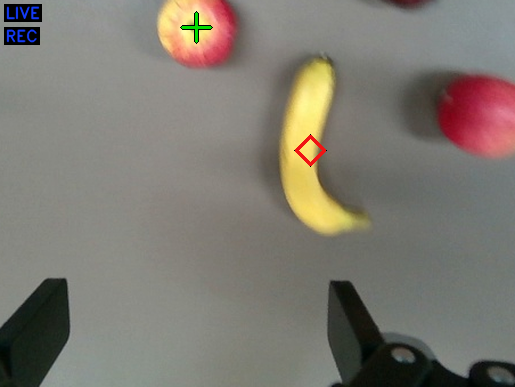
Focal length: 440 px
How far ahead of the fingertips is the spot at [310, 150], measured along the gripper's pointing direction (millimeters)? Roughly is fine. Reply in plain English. Moving straight along its axis, the tool tip reaches the level of the spot at [310, 150] after 276 mm.
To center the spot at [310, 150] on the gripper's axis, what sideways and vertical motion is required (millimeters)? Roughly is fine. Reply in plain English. Centering the claw on the spot at [310, 150] means moving it 93 mm right and 24 mm up.
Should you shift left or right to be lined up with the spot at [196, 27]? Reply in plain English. To grasp the spot at [196, 27], the jaws have to slide left.
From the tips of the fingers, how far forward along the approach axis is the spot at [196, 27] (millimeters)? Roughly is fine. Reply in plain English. Looking down the gripper's axis, the fingertips are behind the spot at [196, 27] by 231 mm.
